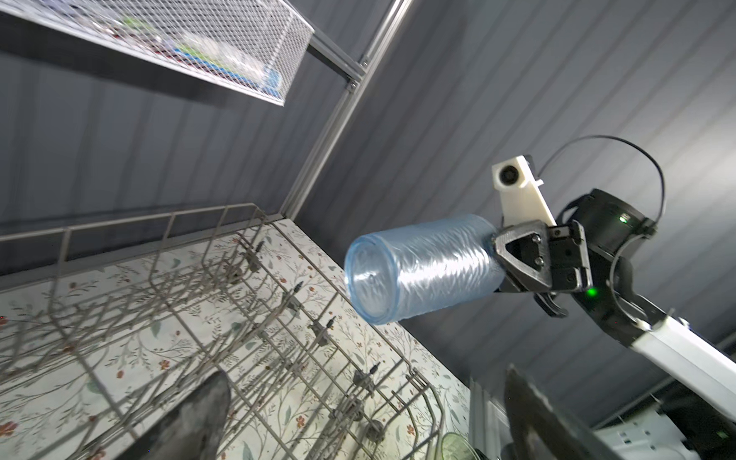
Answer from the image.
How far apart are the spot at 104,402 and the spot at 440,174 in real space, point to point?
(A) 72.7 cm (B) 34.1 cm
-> (A)
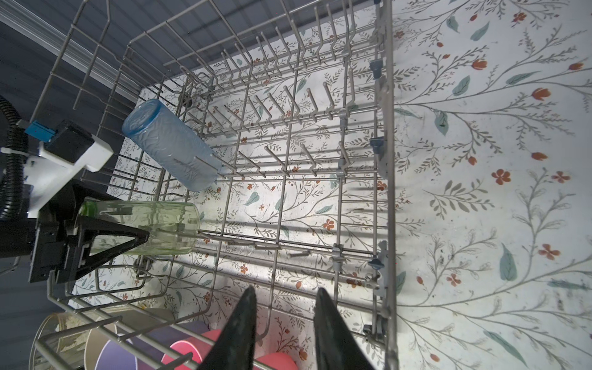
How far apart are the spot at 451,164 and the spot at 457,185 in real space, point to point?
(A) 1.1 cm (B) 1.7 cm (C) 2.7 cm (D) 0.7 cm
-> (C)
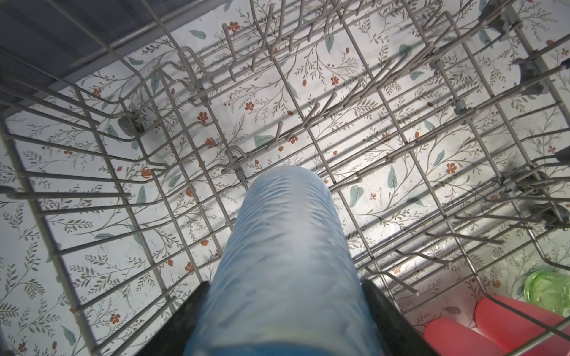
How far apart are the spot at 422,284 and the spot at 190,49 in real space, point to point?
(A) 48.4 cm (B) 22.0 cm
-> (A)
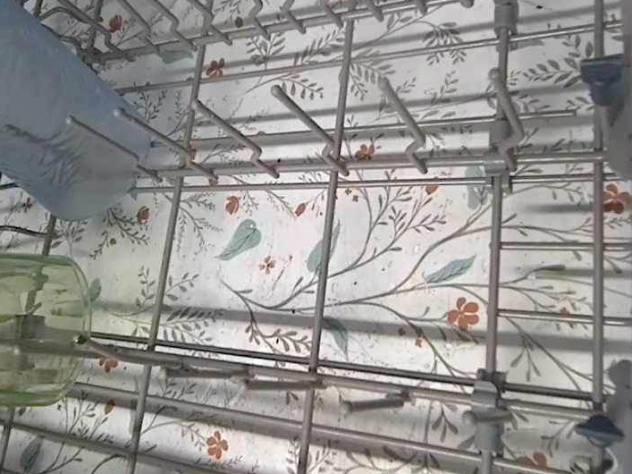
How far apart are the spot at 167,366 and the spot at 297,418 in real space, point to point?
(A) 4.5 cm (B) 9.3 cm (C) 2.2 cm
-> (B)
